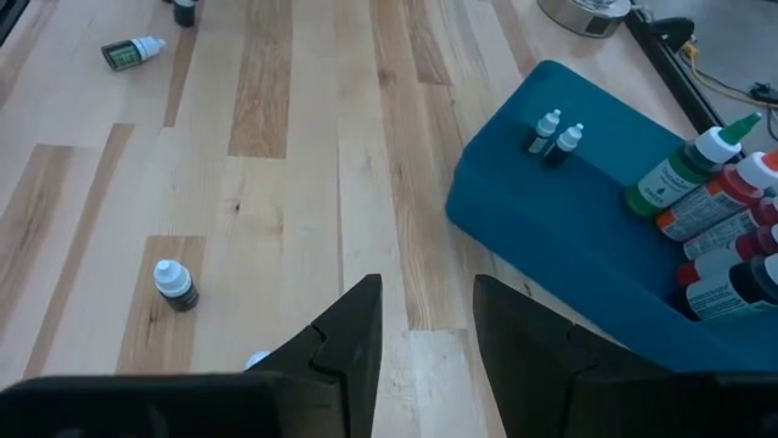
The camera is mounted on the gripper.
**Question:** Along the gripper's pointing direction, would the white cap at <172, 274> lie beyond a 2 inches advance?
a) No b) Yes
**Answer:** b) Yes

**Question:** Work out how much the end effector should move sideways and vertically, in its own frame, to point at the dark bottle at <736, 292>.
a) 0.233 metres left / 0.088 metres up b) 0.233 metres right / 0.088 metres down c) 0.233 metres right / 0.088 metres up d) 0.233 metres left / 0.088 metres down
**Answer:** b) 0.233 metres right / 0.088 metres down

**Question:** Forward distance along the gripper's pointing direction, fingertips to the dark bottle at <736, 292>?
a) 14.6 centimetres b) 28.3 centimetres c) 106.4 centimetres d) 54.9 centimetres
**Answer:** a) 14.6 centimetres

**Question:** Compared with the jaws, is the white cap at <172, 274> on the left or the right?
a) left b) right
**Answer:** a) left

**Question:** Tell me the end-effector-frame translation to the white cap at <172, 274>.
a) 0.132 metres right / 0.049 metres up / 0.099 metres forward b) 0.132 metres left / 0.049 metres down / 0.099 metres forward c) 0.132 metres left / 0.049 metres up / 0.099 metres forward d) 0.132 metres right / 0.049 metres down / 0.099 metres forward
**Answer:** b) 0.132 metres left / 0.049 metres down / 0.099 metres forward

